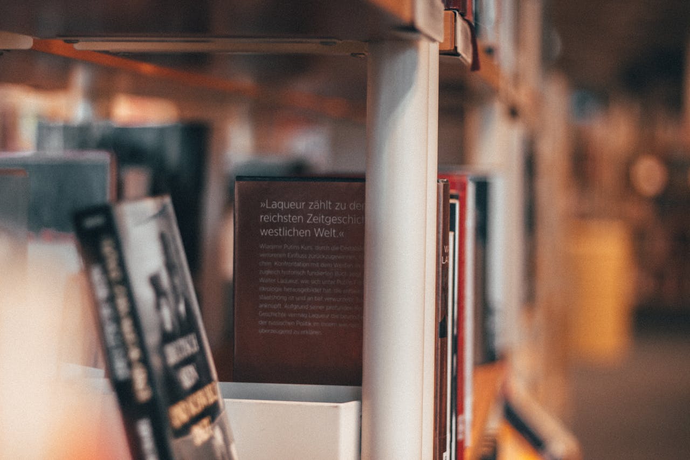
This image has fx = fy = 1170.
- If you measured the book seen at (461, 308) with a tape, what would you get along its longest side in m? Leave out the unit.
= 0.210
